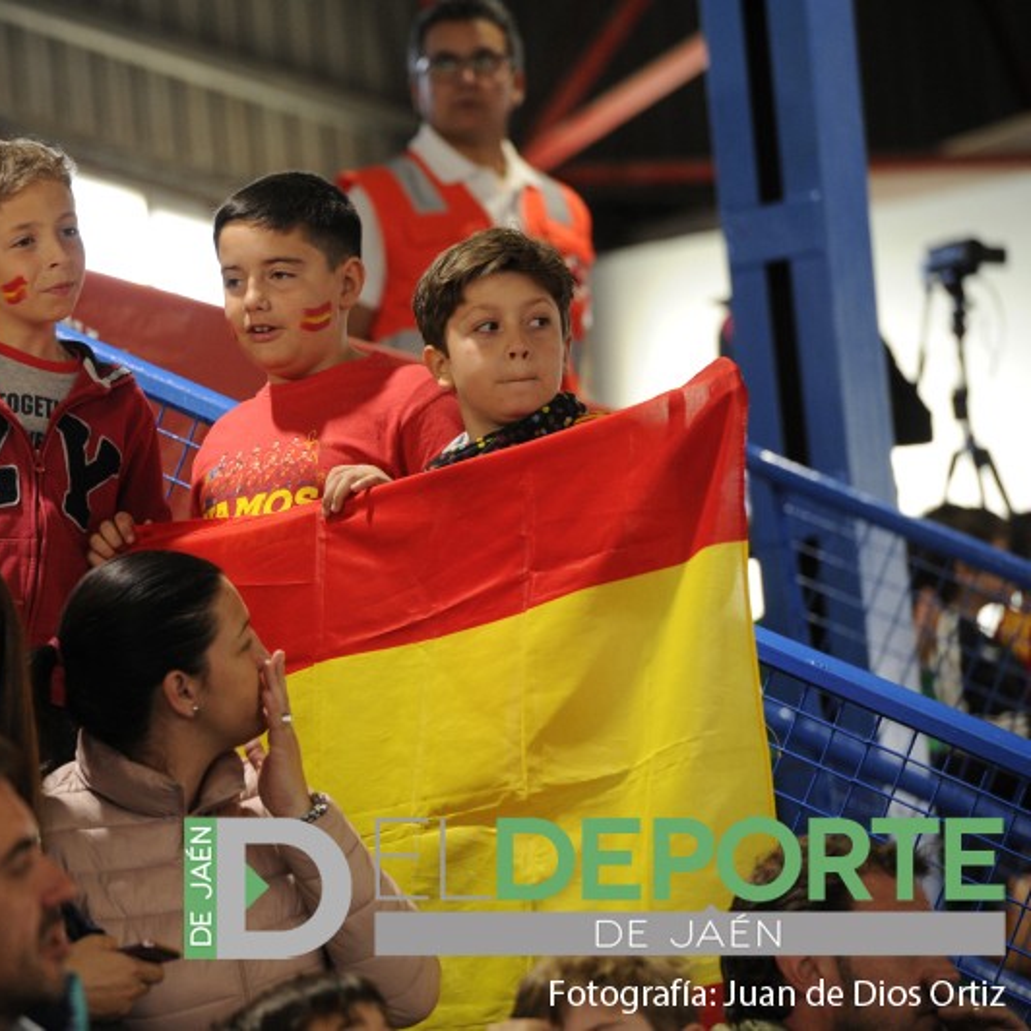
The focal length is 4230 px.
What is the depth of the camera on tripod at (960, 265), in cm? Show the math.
Edges: (923, 272), (1004, 248)
Actual size ≈ 30.5 cm
Size in the image = √((1004 − 923)² + (272 − 248)²) = 84 px
Depth = focal length × actual size / size in the image = 4230 × 30.5 / 84 = 1535.9 cm
